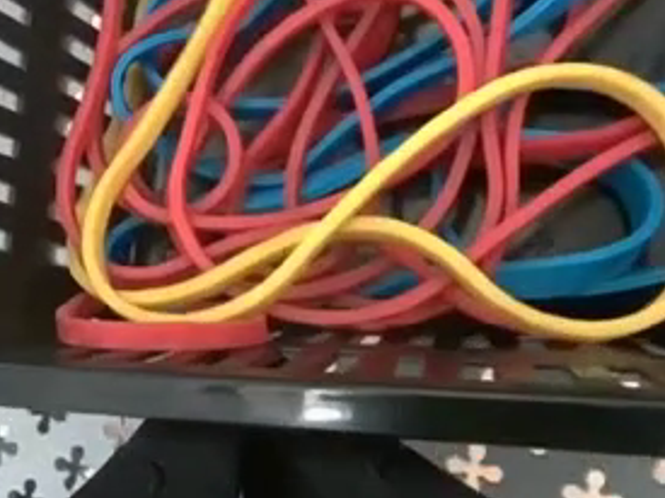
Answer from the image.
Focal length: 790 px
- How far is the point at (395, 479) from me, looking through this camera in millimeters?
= 70
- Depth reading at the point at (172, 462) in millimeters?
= 69
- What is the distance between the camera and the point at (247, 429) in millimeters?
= 86
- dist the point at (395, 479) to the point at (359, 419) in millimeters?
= 13
